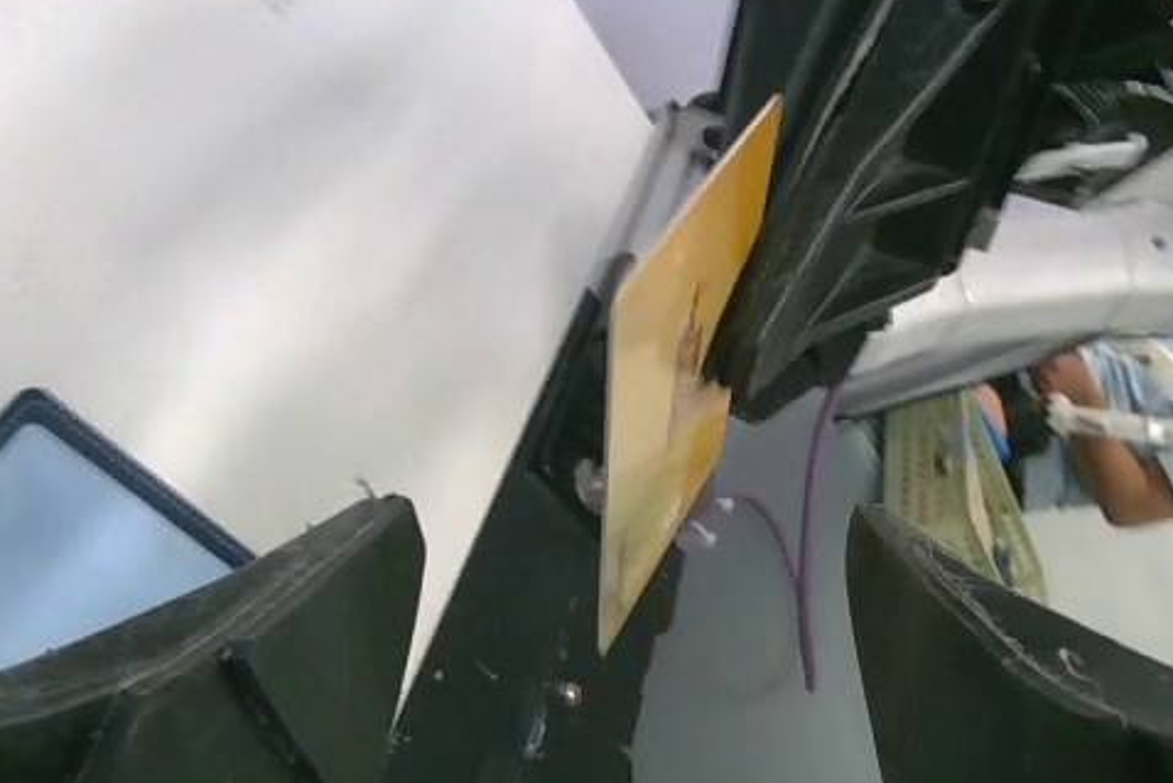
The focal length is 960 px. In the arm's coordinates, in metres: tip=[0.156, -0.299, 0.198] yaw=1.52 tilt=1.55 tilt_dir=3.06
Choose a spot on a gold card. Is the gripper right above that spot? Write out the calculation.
Gold card: at (666, 418)
Spot straight below the gripper: (1, 727)
Gap right in the picture ≈ 0.003 m
Gap up in the picture ≈ 0.018 m
Picture right, in the arm's axes = (cos(yaw), sin(yaw)) = (cos(1.52), sin(1.52)) = (0.051, 0.999)
Picture up, in the arm's axes = (-sin(yaw), cos(yaw)) = (-0.999, 0.051)
Move = gap right × picture right + gap up × picture up = 0.003 × (0.051, 0.999) + 0.018 × (-0.999, 0.051) = (-0.018, 0.004) m
New position = tip + move = (0.156, -0.299) + (-0.018, 0.004) = (0.138, -0.295) m
Length of the move = √((-0.018)² + 0.004²) = 0.018 m
Lined up (within 0.02 m)? 0.018 < 0.02, so yes
